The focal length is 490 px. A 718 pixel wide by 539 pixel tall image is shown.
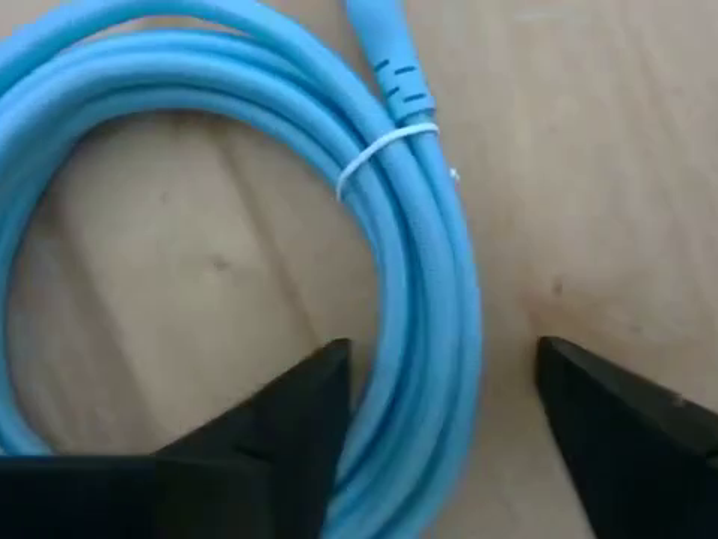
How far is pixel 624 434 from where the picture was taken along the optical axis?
0.069 meters

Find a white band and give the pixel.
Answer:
(413,129)

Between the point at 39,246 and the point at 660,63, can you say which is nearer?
the point at 660,63

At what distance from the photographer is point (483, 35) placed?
9.5 centimetres

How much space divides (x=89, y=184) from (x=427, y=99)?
0.262 ft

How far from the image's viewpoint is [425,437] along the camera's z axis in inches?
3.67

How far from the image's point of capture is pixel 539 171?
0.094 metres

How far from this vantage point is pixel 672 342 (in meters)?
0.091

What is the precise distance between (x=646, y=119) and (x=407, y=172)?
48 mm

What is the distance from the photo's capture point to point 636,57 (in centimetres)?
8.9

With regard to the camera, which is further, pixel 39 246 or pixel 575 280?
pixel 39 246

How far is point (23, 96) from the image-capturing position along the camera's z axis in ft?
0.336

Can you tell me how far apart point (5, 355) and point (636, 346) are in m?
0.140

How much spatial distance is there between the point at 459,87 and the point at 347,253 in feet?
0.134

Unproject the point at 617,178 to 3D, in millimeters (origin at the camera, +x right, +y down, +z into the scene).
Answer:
(51, -18, 91)

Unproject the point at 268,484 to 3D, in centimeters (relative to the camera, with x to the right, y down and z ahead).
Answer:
(-1.1, 2.5, 5.8)

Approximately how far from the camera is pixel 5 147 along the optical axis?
103 mm

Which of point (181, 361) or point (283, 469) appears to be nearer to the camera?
point (283, 469)
